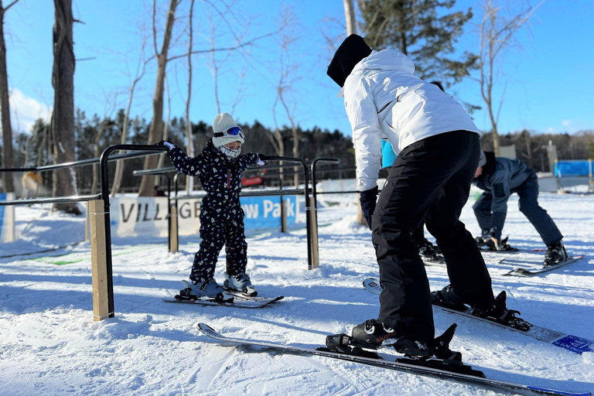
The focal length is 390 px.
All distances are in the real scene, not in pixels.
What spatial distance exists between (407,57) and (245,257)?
1814 mm

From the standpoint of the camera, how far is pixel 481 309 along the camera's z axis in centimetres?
207

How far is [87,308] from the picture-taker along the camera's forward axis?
2.66 meters

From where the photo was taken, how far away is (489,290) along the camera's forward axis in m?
2.03

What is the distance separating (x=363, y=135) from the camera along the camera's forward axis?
1.83 m

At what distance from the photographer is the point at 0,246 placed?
23.4 ft

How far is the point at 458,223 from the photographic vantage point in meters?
2.01

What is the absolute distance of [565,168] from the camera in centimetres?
2003

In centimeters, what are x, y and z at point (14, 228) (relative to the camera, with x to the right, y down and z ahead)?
(-552, 60, 768)

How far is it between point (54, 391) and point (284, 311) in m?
1.33

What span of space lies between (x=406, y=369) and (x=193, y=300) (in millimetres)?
1649

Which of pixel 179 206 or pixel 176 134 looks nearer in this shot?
pixel 179 206

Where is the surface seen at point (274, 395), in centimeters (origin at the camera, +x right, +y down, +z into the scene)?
(-8, 71, 142)

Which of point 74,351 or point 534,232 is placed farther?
point 534,232

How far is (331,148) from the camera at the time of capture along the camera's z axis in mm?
48750

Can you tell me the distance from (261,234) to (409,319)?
19.8 ft

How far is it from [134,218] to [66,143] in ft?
11.4

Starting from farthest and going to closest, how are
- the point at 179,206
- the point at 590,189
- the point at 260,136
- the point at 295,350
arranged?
the point at 260,136
the point at 590,189
the point at 179,206
the point at 295,350

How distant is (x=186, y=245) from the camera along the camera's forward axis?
6.39 metres

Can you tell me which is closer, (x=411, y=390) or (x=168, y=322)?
(x=411, y=390)

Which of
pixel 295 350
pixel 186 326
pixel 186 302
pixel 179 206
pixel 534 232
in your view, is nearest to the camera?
pixel 295 350

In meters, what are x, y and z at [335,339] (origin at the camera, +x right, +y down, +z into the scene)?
(0.17, 0.64, 1.77)

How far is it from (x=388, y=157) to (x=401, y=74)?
2.03m
